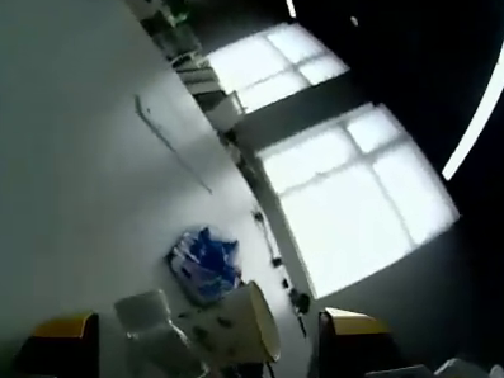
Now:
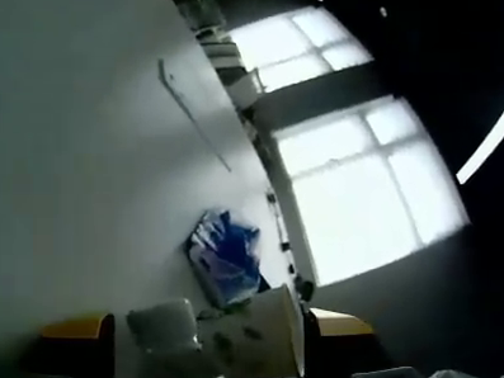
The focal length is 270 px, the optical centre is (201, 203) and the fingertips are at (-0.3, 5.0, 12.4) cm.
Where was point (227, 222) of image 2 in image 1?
[207, 237]
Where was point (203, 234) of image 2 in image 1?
[184, 247]
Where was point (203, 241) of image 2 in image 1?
[184, 254]
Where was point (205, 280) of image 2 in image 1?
[186, 287]
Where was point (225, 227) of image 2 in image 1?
[205, 242]
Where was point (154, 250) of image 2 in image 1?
[137, 264]
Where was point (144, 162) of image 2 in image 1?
[125, 189]
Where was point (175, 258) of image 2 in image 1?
[158, 269]
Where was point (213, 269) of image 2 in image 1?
[195, 278]
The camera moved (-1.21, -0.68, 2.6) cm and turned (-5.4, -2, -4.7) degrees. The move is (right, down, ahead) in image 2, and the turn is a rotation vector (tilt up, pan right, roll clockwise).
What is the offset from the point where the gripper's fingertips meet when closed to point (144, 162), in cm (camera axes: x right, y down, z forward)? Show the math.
Match in image 1: (125, 189)
Lens distortion: small
Corrected for the turn = (125, 189) rotated by (5.4, 2, 4.7) degrees = (137, 158)
Parallax in x = 137 - 144 = -7 px, too small to triangulate
Depth by eye ~ 24.7 cm
Right of the camera ~ -5.4 cm
Down from the camera ~ -3.8 cm
From the fingertips = (right, down, depth) - fingertips = (-5.4, -3.8, 24.7) - (-0.3, 5.0, 12.4) = (-5.1, -8.8, 12.3) cm
If I closed now, would that point be between the fingertips? no
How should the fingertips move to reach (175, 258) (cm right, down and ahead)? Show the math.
Match in image 1: (158, 269)
Lens distortion: too large to triangulate
Depth by eye ~ 24.6 cm
Right of the camera = (x - centre x) * depth / focal length = (175 - 201) * 24.6 / 270 = -2.4 cm
Down from the camera = (y - centre y) * depth / focal length = (258 - 203) * 24.6 / 270 = 5.0 cm
From the fingertips = (right, down, depth) - fingertips = (-2.4, 5.0, 24.6) - (-0.3, 5.0, 12.4) = (-2.1, 0.0, 12.2) cm
If I closed now, would that point be between the fingertips? no
